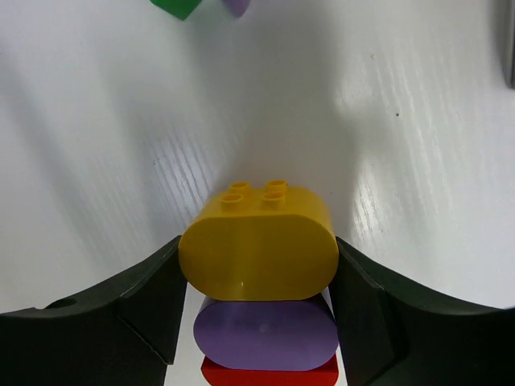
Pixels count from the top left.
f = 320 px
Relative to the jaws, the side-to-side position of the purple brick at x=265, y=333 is 0.3 centimetres to the right.
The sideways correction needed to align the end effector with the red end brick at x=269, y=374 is 0.5 centimetres to the right.
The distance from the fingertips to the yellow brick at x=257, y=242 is 3.6 centimetres.
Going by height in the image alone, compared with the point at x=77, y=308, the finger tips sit higher.
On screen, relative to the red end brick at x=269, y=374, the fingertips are higher.
